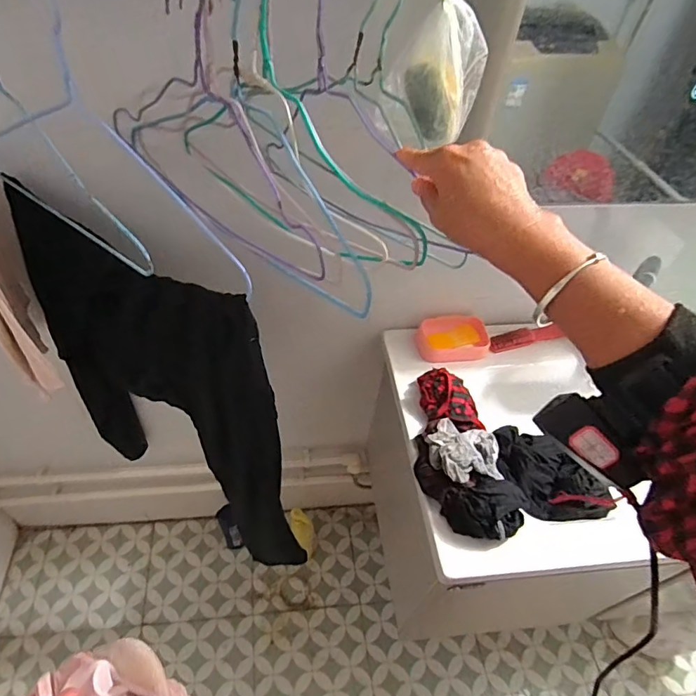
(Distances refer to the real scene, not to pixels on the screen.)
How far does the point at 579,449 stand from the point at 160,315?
49.8 cm

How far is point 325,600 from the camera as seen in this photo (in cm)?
126.6

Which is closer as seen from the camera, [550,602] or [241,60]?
[241,60]

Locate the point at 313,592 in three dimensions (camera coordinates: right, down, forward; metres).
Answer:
(-0.099, 0.694, 1.278)

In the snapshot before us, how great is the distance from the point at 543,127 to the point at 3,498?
2.427 m

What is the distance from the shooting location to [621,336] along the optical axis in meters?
0.311

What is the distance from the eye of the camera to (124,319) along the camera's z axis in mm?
640

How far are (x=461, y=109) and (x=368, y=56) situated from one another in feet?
0.338

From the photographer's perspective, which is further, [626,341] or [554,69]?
[554,69]

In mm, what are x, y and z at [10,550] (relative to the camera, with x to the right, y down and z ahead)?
(-979, 590, 1272)

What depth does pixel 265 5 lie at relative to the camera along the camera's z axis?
0.432 m

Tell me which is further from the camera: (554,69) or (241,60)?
(554,69)

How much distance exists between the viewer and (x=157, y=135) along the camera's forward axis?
0.635m

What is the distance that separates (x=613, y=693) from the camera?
1.166 metres

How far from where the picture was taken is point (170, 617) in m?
1.204

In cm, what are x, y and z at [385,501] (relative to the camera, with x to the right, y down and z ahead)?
(8.6, 36.6, 109.6)

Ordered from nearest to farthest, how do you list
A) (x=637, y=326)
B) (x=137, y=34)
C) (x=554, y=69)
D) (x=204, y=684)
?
(x=637, y=326) < (x=137, y=34) < (x=204, y=684) < (x=554, y=69)

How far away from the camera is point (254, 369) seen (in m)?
0.584

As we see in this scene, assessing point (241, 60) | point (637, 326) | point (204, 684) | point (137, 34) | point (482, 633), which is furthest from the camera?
point (482, 633)

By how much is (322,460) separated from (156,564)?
0.597 metres

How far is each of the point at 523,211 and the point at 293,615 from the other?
1240mm

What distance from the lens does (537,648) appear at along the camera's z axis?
122.0 centimetres

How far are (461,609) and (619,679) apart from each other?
43.6cm
